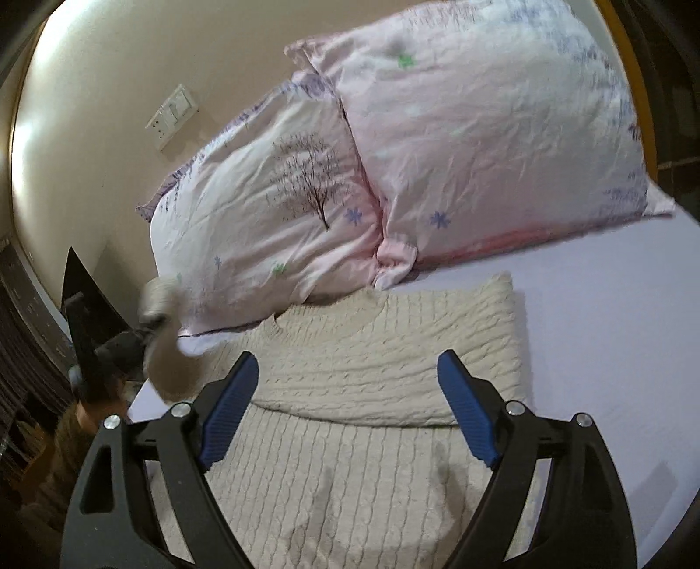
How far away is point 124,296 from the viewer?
2.569 feet

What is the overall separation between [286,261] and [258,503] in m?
0.312

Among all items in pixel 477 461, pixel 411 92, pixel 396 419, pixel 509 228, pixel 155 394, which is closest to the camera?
pixel 477 461

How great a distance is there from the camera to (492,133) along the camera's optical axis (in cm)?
21.3

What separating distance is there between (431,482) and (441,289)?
0.706 feet

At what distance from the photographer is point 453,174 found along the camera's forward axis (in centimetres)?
25.7

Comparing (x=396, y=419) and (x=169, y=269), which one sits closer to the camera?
(x=396, y=419)

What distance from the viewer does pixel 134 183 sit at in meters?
0.546

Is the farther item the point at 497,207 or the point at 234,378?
the point at 497,207

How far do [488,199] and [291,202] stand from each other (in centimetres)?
25.2

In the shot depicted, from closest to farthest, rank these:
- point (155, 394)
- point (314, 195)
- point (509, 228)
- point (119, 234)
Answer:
point (509, 228)
point (314, 195)
point (155, 394)
point (119, 234)

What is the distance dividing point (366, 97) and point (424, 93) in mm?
76

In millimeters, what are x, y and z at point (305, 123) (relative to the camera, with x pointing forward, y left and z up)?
(317, 58, 224)

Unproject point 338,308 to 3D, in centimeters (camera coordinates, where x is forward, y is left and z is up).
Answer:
(37.8, 1.3, -2.9)

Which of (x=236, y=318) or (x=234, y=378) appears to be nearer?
(x=234, y=378)

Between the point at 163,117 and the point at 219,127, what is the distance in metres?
0.176

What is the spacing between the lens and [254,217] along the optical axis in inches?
14.40

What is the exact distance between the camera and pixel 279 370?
332mm

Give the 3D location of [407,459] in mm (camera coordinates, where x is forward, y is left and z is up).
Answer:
(176, -46, -134)

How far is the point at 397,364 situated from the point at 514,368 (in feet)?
0.374

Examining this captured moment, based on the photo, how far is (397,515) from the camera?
14.1 cm

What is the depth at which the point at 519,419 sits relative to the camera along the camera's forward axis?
0.206 feet

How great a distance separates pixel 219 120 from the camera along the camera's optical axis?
428 millimetres
